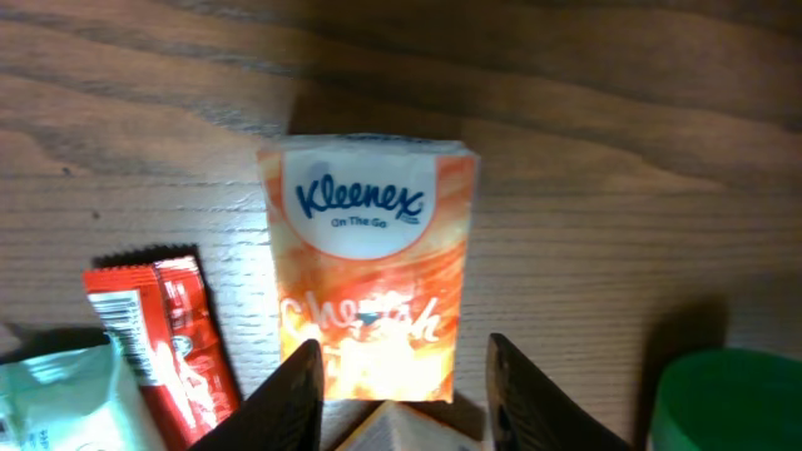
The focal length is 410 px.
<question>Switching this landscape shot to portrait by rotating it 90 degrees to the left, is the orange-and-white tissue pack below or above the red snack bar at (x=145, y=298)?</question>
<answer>above</answer>
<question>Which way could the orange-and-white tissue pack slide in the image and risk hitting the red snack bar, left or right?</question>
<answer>left</answer>
